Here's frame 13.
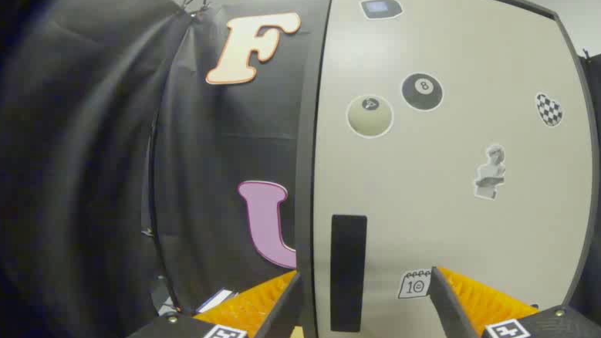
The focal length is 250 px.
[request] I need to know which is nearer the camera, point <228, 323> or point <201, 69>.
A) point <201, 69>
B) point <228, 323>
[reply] B
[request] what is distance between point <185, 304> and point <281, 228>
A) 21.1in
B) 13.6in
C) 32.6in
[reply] A
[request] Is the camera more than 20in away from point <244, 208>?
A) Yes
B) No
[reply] A
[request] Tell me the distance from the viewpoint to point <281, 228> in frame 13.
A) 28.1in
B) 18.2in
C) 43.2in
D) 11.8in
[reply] A
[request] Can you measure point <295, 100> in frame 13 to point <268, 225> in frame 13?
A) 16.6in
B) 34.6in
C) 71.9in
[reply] A
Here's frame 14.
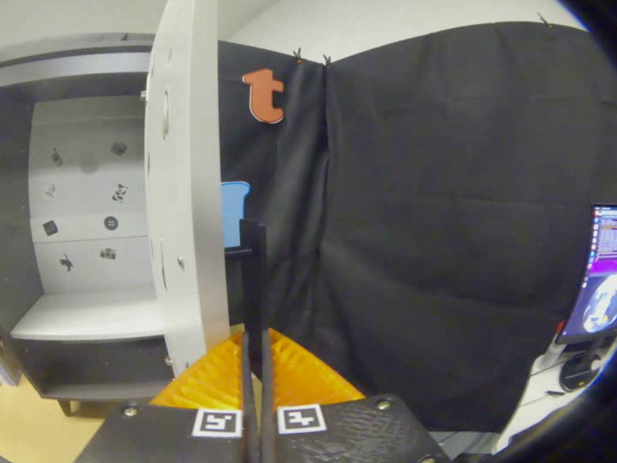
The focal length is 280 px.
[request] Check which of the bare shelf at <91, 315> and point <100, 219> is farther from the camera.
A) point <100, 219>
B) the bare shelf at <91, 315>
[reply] A
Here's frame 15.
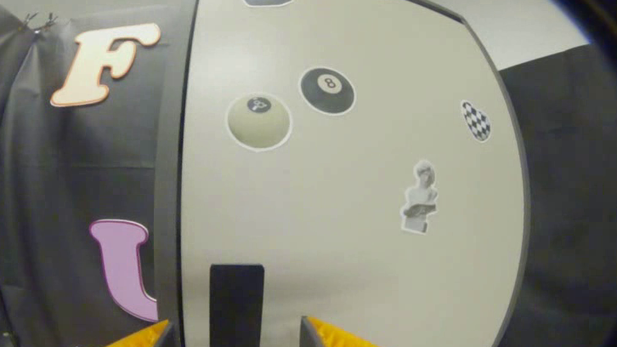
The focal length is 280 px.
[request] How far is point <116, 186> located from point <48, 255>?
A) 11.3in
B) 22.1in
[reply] A
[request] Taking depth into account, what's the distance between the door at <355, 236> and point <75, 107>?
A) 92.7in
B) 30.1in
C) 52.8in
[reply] B
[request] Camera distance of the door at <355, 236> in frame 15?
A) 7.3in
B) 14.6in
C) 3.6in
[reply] A
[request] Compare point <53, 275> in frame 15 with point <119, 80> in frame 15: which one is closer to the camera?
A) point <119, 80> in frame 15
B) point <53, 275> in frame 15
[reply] B
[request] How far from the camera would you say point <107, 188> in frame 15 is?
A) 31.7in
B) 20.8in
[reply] B
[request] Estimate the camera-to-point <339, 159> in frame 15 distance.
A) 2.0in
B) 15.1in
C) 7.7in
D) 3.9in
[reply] C
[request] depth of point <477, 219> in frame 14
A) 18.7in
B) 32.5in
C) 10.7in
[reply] B
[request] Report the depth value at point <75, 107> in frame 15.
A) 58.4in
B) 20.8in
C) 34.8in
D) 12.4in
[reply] B
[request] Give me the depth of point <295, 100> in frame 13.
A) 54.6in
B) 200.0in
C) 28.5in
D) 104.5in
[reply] C
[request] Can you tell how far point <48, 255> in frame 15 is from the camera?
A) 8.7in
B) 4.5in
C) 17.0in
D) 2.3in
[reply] C
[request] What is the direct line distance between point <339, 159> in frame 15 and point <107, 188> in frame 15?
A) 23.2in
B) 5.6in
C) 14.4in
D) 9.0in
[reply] A
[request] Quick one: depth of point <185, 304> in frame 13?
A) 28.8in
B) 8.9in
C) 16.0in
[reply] A
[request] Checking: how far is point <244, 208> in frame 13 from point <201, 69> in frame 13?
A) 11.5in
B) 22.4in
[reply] B
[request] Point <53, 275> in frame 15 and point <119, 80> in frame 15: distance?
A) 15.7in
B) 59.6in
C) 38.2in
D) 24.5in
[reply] D
